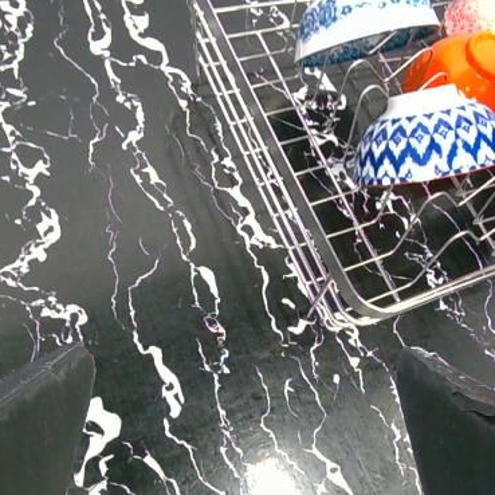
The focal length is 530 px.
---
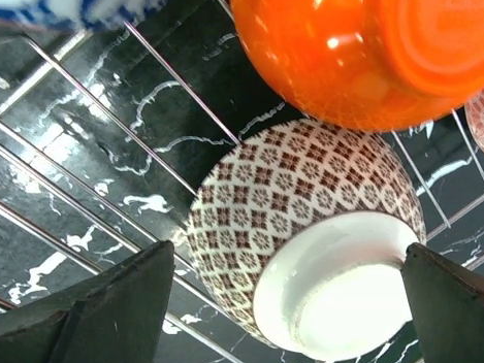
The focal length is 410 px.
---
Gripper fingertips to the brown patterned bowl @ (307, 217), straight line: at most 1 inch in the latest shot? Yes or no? yes
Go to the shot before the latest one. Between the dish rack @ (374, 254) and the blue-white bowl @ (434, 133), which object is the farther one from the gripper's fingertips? the dish rack
